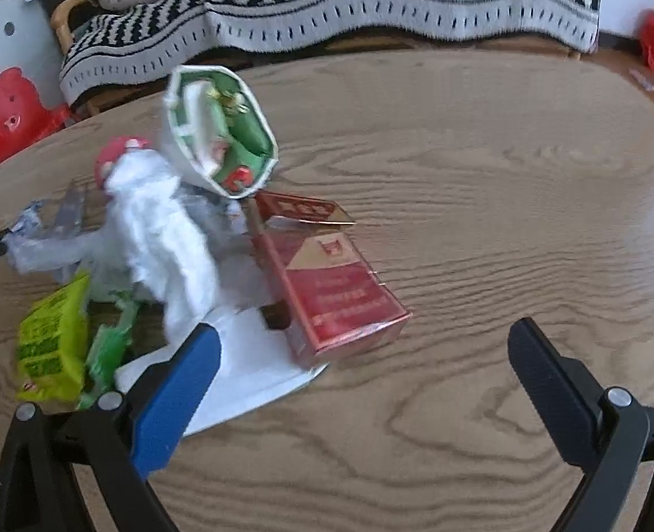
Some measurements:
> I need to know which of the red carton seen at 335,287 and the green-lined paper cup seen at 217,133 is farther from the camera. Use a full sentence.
Of the red carton seen at 335,287 and the green-lined paper cup seen at 217,133, the one sitting further away is the green-lined paper cup.
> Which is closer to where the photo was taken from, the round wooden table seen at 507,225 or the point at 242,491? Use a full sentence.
Between the round wooden table seen at 507,225 and the point at 242,491, the lens is nearest to the point at 242,491.
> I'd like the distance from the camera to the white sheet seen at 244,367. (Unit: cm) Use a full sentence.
The camera is separated from the white sheet seen at 244,367 by 15.3 centimeters.
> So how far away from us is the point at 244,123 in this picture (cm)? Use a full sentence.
The point at 244,123 has a depth from the camera of 21.0 centimeters.
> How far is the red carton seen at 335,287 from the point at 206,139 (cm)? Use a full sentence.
The vector from the red carton seen at 335,287 to the point at 206,139 has a length of 11.8 centimeters.
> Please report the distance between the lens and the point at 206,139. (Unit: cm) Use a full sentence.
The point at 206,139 lies at roughly 19.3 centimeters from the camera.
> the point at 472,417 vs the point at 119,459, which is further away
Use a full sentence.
As for the point at 472,417 and the point at 119,459, the farther away is the point at 472,417.
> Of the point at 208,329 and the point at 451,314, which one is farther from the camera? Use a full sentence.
Checking the point at 451,314 against the point at 208,329, the farther from the camera turns out to be the point at 451,314.
